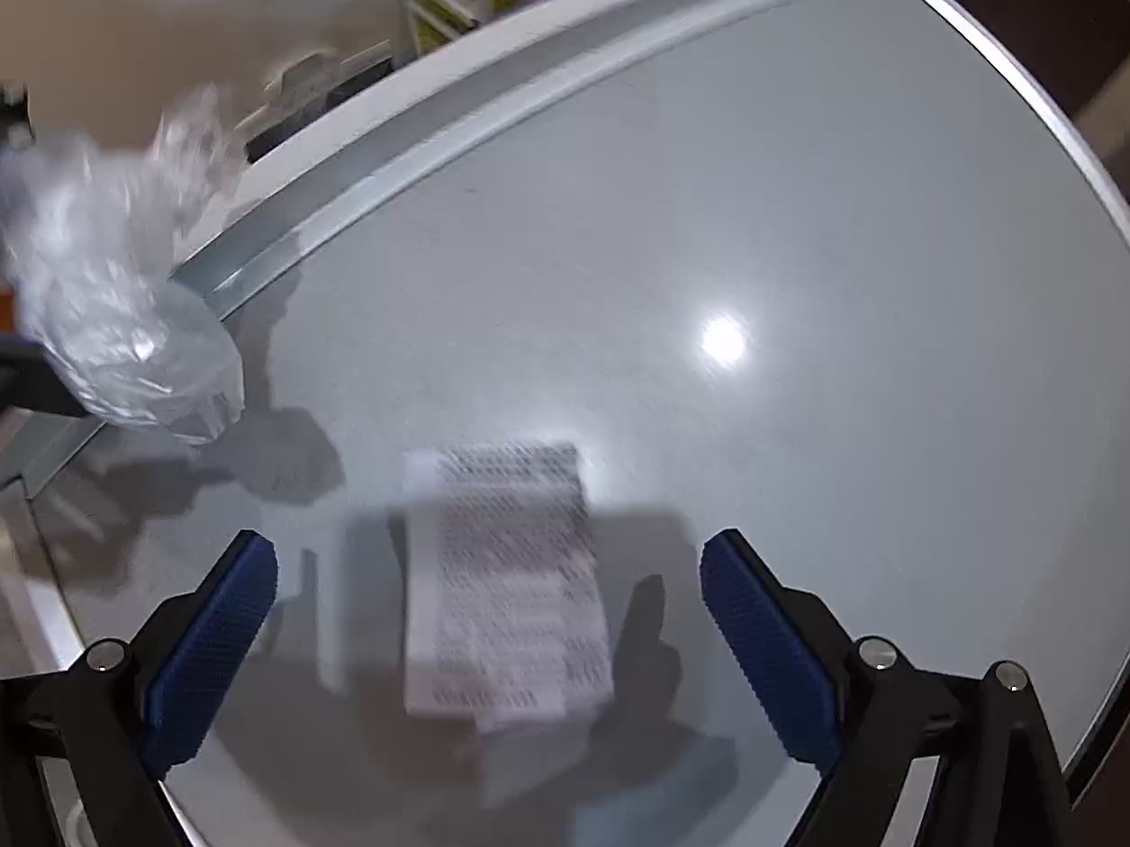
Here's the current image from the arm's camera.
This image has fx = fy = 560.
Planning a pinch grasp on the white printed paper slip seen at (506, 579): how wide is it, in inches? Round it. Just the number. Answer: 2
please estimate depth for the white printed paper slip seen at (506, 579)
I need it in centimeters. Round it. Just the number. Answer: 14
